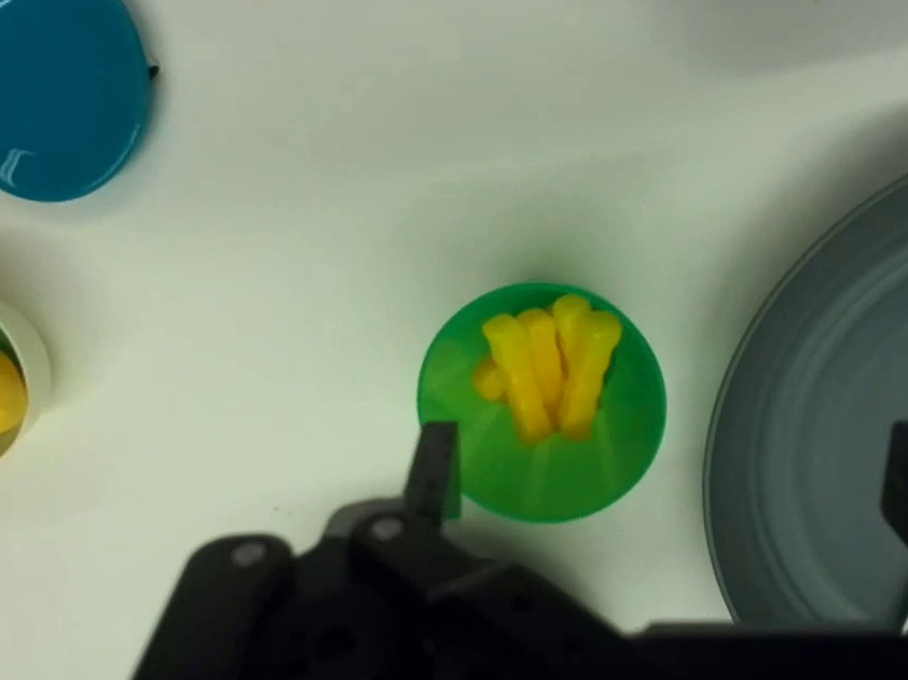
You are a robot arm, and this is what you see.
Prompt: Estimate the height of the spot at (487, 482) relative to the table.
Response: Its height is 61 millimeters.

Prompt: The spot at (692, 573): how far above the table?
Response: Its height is 0 millimeters.

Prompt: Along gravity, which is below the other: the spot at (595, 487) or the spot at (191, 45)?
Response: The spot at (191, 45) is lower.

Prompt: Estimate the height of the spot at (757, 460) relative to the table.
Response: Its height is 18 millimeters.

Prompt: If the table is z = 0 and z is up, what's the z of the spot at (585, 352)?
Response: Its height is 50 millimeters.

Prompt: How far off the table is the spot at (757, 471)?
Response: It's 18 millimeters up.

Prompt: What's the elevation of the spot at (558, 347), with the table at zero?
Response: Its height is 43 millimeters.

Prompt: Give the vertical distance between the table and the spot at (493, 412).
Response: It's 40 millimeters up.

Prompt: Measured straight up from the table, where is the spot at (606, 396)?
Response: Its height is 41 millimeters.

